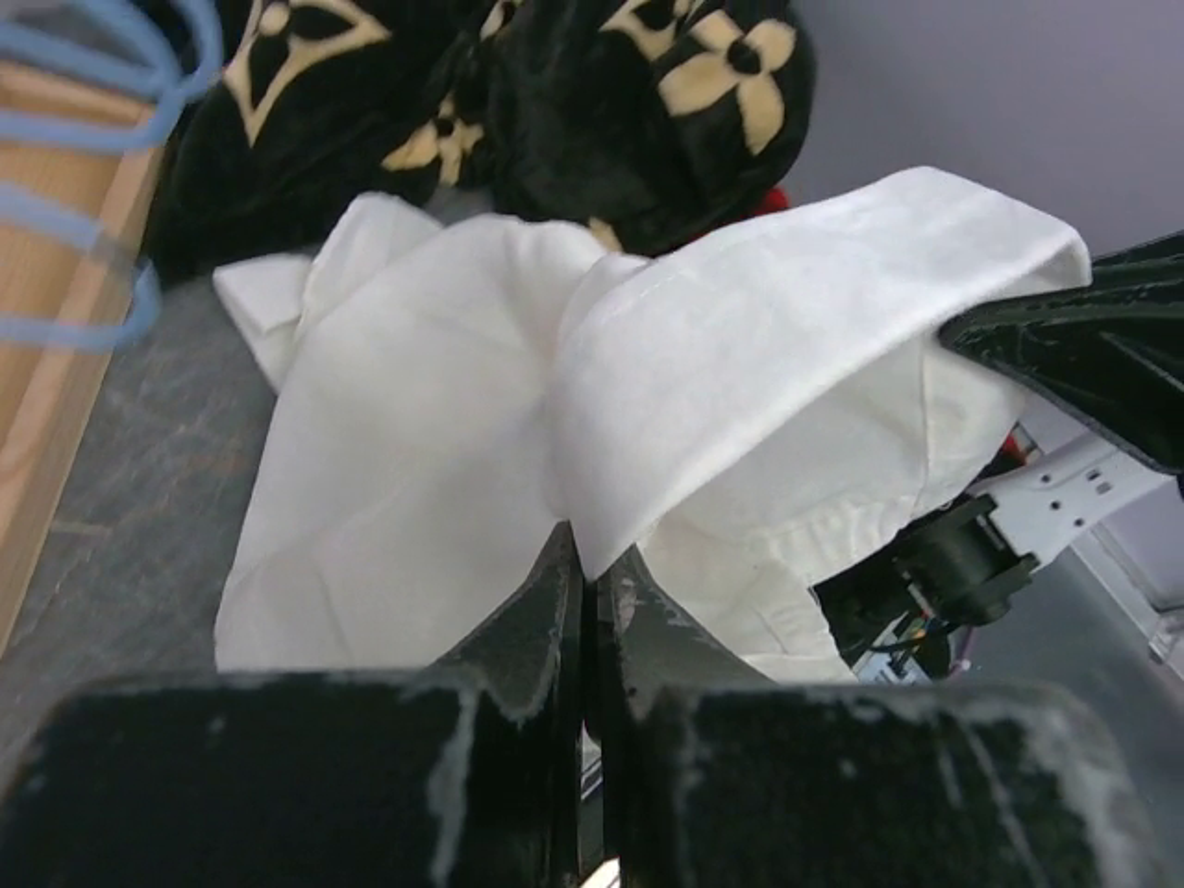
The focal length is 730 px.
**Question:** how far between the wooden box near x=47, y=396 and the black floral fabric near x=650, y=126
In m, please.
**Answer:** 0.448 meters

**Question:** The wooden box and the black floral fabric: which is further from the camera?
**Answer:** the black floral fabric

